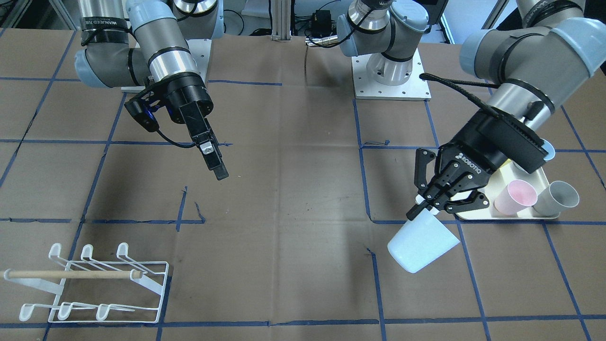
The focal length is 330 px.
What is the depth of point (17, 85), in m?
1.038
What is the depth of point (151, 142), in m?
0.954
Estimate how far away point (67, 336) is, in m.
0.701
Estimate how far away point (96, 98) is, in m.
1.032
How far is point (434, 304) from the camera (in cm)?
77.0
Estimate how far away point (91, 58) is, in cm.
63.6
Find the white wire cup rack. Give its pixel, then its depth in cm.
(73, 312), 71.6 cm
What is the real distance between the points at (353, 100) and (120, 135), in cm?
71.7
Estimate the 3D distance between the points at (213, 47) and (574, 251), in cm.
124.7
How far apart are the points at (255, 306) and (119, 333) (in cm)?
29.4
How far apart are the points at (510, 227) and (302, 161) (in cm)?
58.4
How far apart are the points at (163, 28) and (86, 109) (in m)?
0.617
